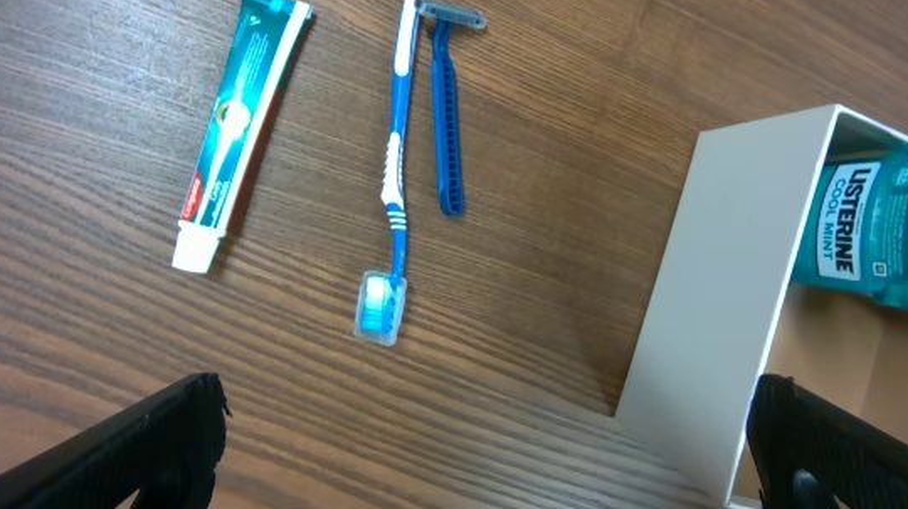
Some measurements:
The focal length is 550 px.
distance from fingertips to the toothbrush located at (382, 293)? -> approximately 7.7 inches
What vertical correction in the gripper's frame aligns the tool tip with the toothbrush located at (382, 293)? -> 3.6 inches down
